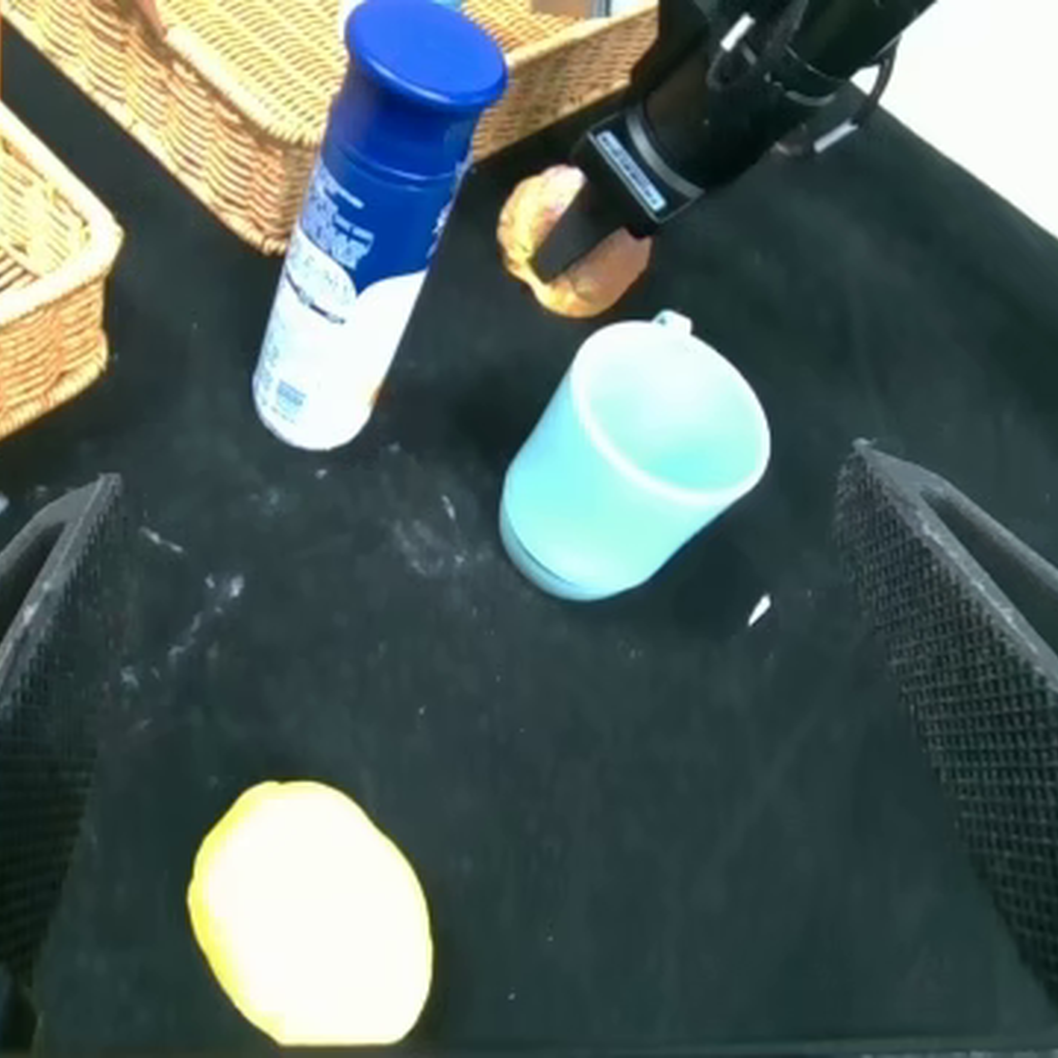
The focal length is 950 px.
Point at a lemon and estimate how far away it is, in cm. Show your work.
Pixel: (315, 912)
Edge pixels: (189, 913), (427, 913)
Size in pixels = 427 - 189 = 238 px
Actual size ≈ 6.6 cm
Distance = focal length · actual size / size in pixels = 950 · 6.6 / 238 = 26.3 cm
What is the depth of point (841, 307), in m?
0.57
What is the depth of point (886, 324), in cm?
57.1
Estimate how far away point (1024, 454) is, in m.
0.54
